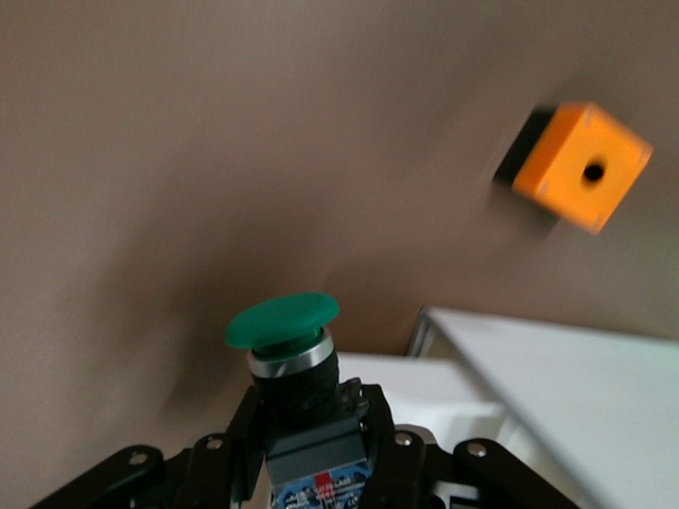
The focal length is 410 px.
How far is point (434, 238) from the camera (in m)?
0.382
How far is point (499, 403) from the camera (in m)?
0.276
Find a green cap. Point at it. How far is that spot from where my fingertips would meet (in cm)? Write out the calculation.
Where the fingertips would meet: at (314, 405), depth ~ 16.4 cm
Green cap: at (281, 326), depth ~ 12.9 cm
Forward = object depth - fingertip depth = 12.9 - 16.4 = -3.5 cm
Right of the fingertips ~ -0.8 cm
Down from the fingertips ~ -3.8 cm
Total distance = sqrt(forward**2 + right**2 + down**2) = sqrt((-3.5)**2 + (-0.8)**2 + (-3.8)**2) = 5.2 cm
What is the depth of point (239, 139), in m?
0.320
